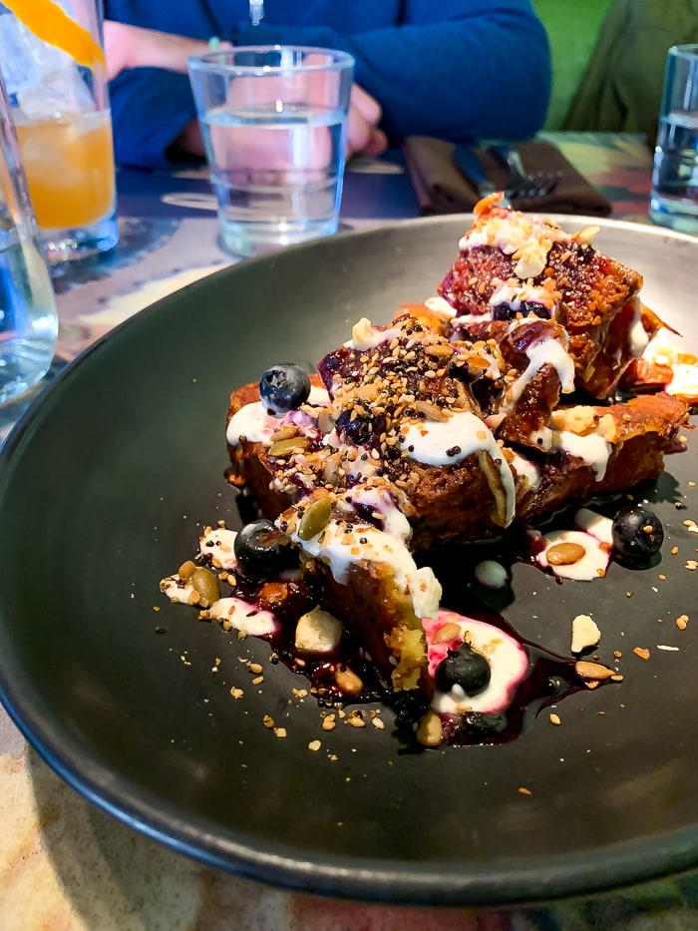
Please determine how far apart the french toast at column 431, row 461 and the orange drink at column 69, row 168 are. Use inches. 10.3
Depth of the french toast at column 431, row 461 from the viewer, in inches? 14.3
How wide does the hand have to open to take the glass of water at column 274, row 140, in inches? 2.7
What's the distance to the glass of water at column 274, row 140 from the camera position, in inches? 21.7
